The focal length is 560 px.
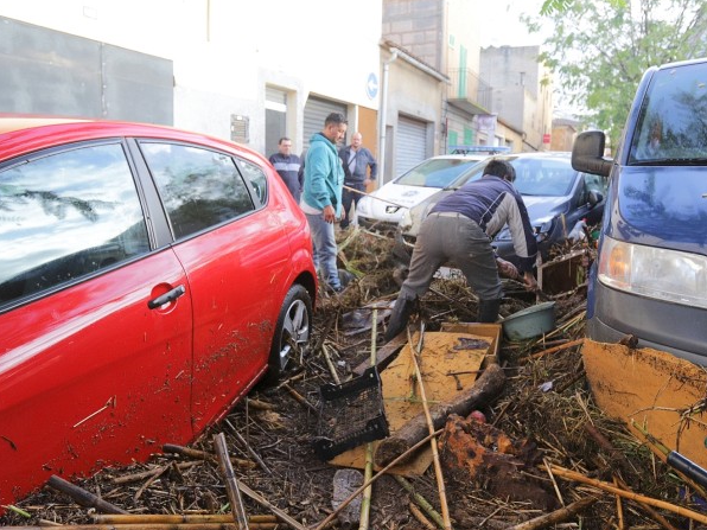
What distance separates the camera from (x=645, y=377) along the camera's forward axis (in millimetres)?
2482

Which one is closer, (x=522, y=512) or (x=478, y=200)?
(x=522, y=512)

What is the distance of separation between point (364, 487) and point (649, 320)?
58.0 inches

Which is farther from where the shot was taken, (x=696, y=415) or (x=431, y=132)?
(x=431, y=132)

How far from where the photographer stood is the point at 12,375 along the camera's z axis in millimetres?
1757

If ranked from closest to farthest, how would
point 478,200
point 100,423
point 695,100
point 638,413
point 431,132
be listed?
point 100,423 → point 638,413 → point 695,100 → point 478,200 → point 431,132

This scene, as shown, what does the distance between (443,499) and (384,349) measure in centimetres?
184

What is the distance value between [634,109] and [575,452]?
84.3 inches

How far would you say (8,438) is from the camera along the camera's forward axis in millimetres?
1755

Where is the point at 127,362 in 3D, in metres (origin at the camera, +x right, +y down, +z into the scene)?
(-0.85, 0.36, 2.16)

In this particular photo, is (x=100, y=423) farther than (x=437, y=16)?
No

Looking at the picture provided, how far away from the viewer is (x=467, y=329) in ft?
13.3

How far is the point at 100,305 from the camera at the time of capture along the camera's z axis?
2090 mm

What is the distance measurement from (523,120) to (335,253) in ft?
117

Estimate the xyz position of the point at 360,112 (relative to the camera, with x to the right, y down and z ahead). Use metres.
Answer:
(0.17, -3.79, 13.63)

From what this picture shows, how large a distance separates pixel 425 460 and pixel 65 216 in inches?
75.0

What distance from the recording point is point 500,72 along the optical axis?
130 ft

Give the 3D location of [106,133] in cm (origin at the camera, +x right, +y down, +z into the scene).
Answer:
(-108, -58, 246)

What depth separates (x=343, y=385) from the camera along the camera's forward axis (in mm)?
3179

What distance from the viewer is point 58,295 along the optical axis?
1992 millimetres

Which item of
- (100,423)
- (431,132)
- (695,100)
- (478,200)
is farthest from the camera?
(431,132)

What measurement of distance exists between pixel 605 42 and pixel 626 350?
1526 cm

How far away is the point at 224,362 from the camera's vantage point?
2812 millimetres
